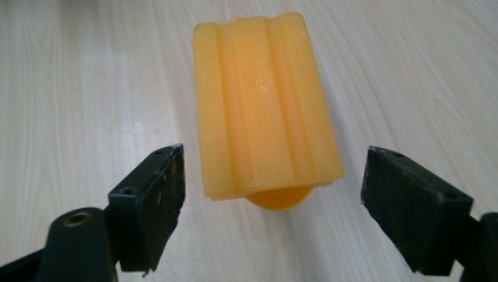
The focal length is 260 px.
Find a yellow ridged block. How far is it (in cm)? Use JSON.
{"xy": [270, 156], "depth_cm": 13.1}
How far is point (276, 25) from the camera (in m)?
0.159
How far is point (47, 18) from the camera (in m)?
0.279
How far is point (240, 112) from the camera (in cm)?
13.9
